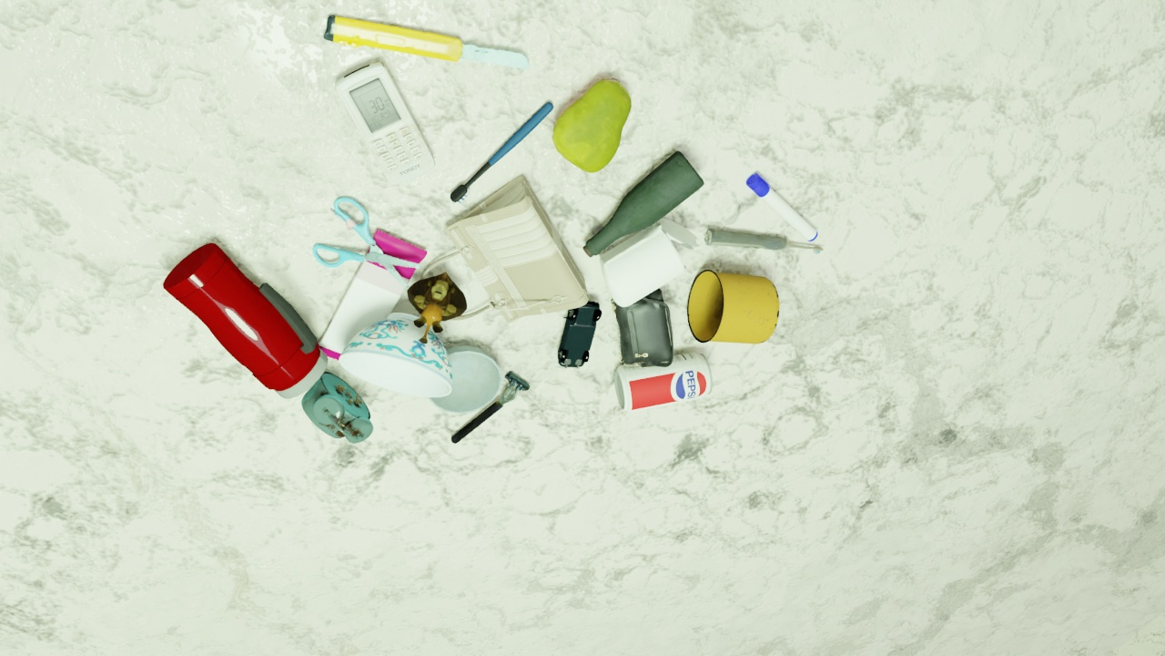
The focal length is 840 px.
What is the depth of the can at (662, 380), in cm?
122.8
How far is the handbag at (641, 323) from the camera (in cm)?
116.8
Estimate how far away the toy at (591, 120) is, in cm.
99.0
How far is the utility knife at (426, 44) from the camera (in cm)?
91.3
